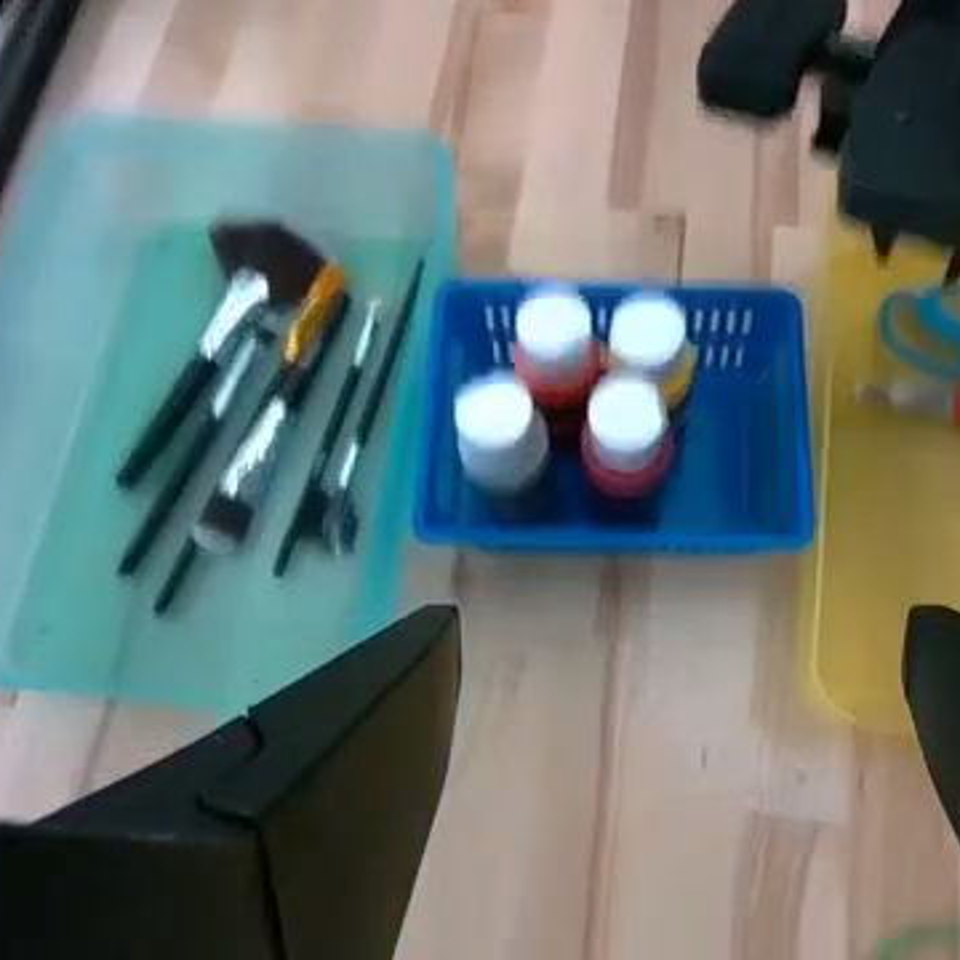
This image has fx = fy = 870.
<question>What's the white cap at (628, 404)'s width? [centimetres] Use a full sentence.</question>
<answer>The width across the white cap at (628, 404) works out to 3 cm.</answer>
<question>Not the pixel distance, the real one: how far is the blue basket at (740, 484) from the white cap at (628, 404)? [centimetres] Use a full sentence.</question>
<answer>The straight-line distance between the blue basket at (740, 484) and the white cap at (628, 404) is 11 cm.</answer>
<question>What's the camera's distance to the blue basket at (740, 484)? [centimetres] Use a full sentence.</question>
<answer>The estimated depth of the blue basket at (740, 484) from the camera is 39 cm.</answer>
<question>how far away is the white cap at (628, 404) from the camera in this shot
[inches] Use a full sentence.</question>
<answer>The white cap at (628, 404) lies at roughly 12 in from the camera.</answer>
